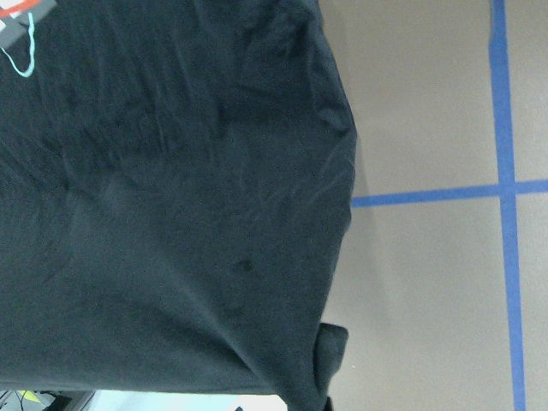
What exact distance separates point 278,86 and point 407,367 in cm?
32.3

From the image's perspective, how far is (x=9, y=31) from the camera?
351mm

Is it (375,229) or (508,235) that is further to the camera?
(375,229)

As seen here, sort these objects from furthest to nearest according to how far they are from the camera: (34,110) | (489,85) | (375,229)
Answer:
(34,110) → (375,229) → (489,85)

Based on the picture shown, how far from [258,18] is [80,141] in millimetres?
219

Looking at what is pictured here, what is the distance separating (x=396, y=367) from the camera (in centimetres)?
42.8

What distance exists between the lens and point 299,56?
273mm

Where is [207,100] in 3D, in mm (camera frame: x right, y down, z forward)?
(-52, -80, 306)

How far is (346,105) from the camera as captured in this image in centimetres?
27.8

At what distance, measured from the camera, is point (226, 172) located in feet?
1.001

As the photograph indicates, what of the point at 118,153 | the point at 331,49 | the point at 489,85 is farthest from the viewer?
the point at 118,153

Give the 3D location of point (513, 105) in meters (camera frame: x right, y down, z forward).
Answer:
(0.148, -0.061, 0.245)

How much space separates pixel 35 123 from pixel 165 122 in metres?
0.167

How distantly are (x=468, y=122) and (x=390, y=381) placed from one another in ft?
1.026

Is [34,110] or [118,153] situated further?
[34,110]

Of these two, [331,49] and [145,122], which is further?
[145,122]

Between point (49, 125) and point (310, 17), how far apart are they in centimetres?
28.6

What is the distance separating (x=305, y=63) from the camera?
0.274 metres

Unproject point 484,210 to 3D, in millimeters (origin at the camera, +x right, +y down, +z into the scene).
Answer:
(154, 4, 291)

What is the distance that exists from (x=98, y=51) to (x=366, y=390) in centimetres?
45.5

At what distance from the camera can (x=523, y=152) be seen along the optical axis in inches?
10.17

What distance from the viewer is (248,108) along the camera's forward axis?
11.67 inches

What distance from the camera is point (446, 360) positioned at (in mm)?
393
